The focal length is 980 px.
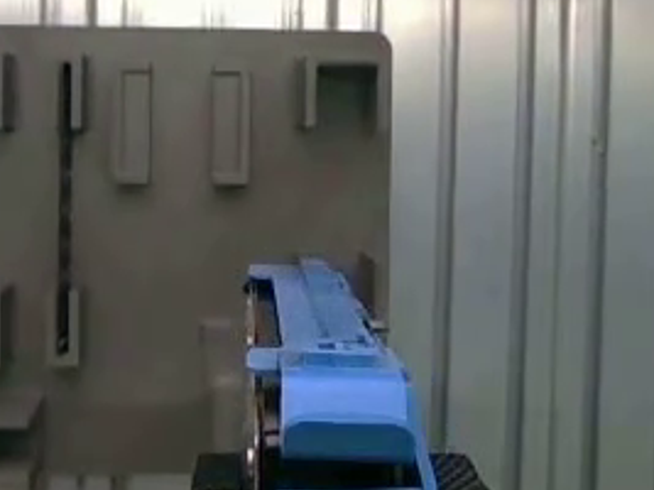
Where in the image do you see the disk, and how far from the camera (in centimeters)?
(331,383), 13.6 centimeters

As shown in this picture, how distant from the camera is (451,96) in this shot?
19.43 inches

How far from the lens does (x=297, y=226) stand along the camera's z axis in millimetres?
478

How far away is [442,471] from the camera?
157mm

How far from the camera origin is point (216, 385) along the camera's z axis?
484 millimetres

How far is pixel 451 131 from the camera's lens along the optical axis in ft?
1.620

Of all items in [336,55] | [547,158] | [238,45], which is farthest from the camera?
[547,158]

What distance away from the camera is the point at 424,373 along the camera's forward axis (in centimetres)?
50.6

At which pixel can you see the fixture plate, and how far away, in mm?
[175, 236], 472 mm

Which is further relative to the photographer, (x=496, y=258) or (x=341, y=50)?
(x=496, y=258)

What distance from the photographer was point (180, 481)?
0.494 m

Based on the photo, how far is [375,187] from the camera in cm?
48.2

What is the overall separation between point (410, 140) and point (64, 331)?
19.2 cm

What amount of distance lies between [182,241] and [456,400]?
0.529ft

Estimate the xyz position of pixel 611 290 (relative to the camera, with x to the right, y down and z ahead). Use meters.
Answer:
(0.145, 0.022, 0.514)

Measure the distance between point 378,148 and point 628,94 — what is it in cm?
13.5

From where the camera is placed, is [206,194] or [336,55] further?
[206,194]

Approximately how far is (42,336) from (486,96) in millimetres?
249

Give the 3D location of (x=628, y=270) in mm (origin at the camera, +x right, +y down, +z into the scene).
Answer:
(154, 12, 514)
